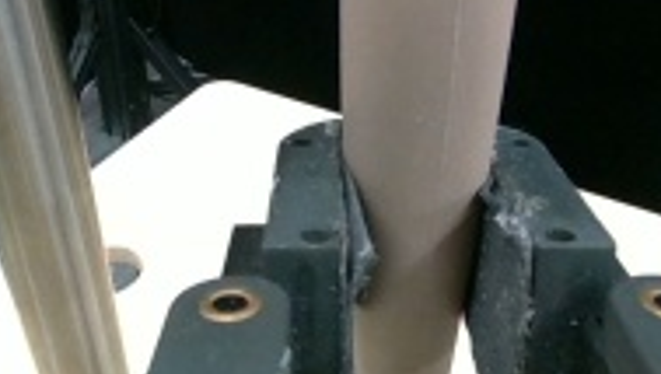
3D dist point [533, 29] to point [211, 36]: 0.64 m
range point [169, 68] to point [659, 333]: 1.51 m
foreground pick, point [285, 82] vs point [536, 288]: Point [536, 288]
